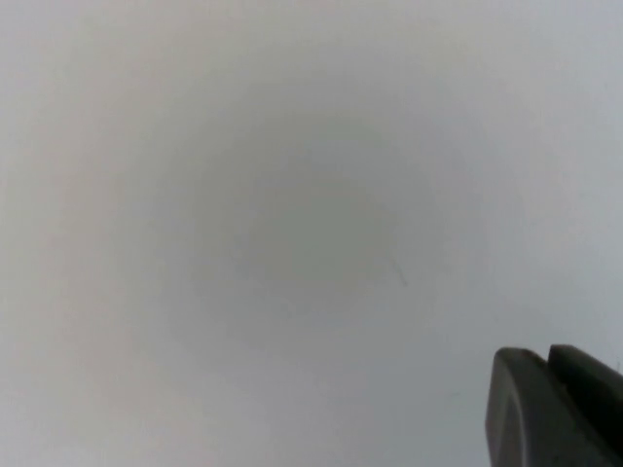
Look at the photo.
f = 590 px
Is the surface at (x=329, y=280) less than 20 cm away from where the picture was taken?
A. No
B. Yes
A
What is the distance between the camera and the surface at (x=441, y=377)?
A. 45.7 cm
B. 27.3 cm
A
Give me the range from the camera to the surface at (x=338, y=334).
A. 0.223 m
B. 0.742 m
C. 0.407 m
C
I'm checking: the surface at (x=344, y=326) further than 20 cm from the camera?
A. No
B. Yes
B
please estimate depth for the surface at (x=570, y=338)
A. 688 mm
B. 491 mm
B
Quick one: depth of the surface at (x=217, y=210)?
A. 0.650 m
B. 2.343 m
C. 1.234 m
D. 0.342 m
D
